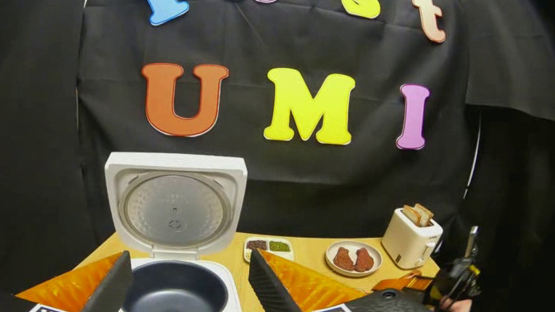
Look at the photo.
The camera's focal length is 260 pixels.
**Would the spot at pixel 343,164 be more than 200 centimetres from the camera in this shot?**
No.

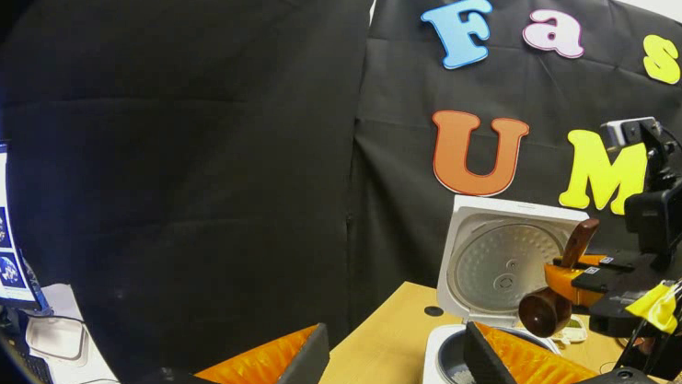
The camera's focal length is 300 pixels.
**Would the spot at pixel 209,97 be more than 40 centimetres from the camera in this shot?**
Yes.

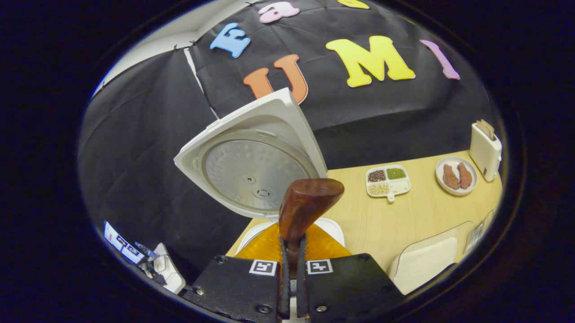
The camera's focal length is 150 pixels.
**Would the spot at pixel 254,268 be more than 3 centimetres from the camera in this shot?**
Yes.

